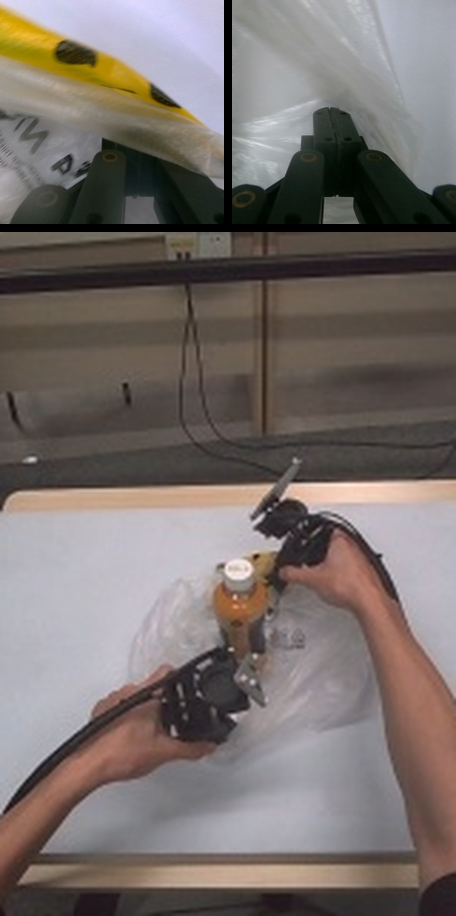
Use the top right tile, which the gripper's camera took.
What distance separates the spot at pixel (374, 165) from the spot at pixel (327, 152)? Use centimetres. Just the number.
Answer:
2
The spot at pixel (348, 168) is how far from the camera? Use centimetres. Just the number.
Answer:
8
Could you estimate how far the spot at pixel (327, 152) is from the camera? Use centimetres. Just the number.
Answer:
8
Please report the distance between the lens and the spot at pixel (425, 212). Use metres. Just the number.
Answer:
0.05
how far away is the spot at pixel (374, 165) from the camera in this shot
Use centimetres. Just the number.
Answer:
7
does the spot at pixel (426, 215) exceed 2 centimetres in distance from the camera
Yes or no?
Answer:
Yes
